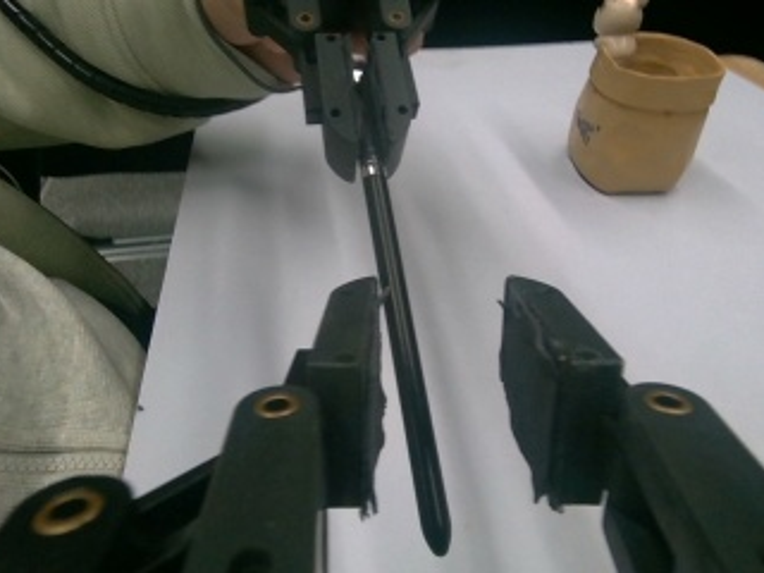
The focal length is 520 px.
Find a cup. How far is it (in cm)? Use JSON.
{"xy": [643, 113], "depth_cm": 29.3}
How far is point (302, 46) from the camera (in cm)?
18.4
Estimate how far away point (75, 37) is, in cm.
27.9
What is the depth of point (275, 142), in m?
0.372
